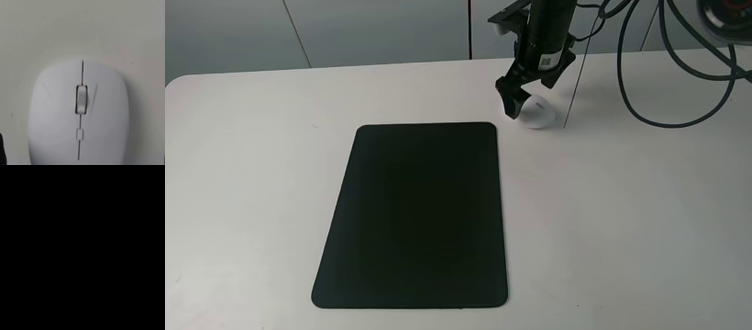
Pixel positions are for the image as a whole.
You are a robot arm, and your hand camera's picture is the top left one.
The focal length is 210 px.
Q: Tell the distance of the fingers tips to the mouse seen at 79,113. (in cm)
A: 1.4 cm.
